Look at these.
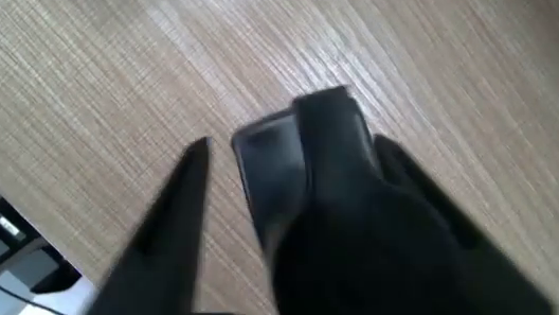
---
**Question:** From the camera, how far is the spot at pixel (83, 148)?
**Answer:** 17.9cm

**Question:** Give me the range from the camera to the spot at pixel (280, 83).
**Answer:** 18.5cm

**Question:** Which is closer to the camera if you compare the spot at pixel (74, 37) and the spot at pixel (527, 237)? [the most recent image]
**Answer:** the spot at pixel (74, 37)

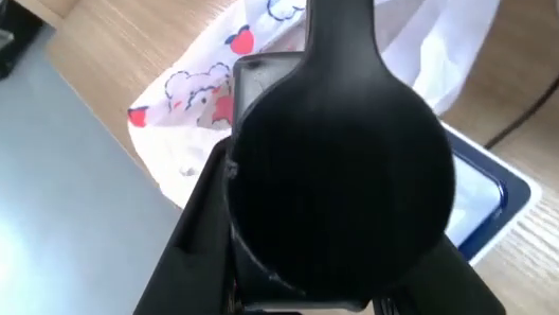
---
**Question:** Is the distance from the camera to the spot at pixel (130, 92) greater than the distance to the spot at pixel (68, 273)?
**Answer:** no

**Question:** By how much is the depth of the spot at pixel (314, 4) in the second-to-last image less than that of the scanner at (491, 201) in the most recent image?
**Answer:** 5.0cm

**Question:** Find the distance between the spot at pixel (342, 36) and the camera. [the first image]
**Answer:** 18.5cm

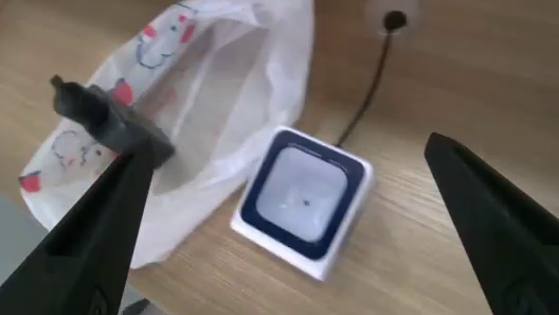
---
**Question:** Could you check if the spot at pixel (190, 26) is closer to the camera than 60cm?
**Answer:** yes

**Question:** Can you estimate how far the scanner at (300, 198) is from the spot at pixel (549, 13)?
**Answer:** 30.3cm

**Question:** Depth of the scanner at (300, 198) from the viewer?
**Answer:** 29.1cm

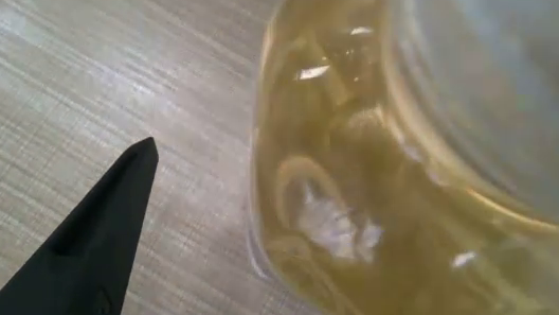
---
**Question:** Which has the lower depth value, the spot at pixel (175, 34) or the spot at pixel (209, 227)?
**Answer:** the spot at pixel (209, 227)

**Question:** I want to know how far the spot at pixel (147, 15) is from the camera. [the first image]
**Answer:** 17.7cm

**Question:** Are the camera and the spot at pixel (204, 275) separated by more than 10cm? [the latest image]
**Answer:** yes

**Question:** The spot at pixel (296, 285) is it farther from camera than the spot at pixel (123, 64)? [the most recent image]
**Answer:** no

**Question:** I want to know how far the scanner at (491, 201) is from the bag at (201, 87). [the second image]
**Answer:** 27.5cm

